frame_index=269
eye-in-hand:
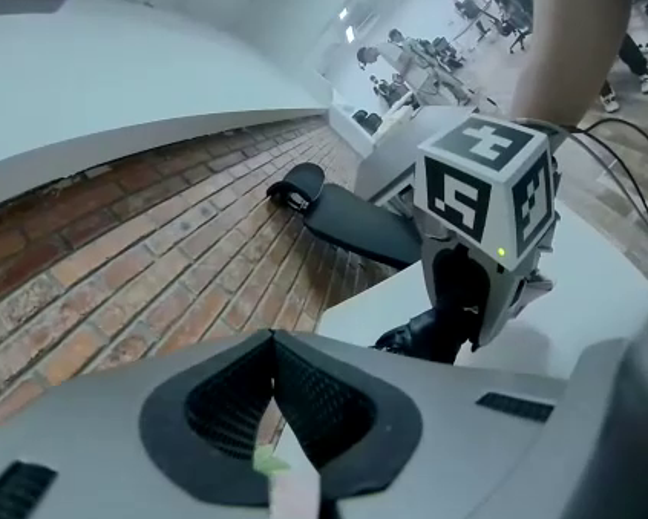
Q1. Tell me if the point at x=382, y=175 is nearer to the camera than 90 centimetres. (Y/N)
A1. N

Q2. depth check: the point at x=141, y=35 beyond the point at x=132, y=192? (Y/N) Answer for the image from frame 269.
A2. Y

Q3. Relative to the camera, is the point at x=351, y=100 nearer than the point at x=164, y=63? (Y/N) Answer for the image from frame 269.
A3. N

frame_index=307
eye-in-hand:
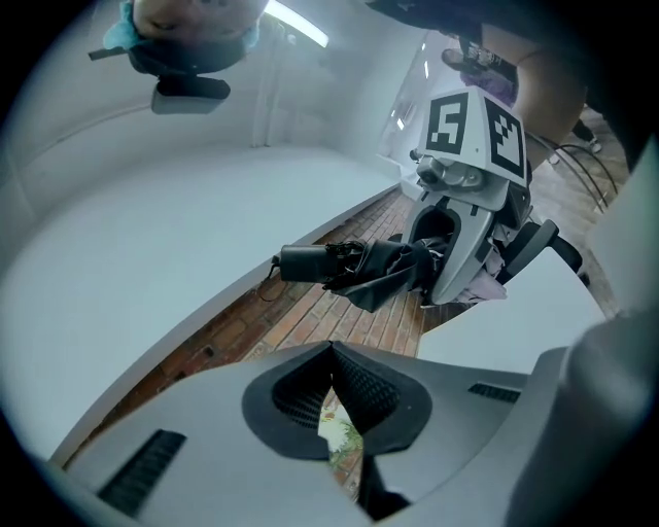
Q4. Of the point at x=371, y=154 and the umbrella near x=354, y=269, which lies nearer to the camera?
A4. the umbrella near x=354, y=269

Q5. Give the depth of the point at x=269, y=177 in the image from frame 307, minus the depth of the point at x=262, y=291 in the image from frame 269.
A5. 31.8 centimetres

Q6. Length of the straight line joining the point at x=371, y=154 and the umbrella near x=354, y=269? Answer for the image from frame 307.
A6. 320.1 centimetres

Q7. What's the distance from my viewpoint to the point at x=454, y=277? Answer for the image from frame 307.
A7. 11.0 centimetres

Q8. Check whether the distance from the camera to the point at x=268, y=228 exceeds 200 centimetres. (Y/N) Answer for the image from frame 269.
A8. N

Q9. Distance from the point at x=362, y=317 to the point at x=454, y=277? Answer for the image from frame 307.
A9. 54.0 centimetres

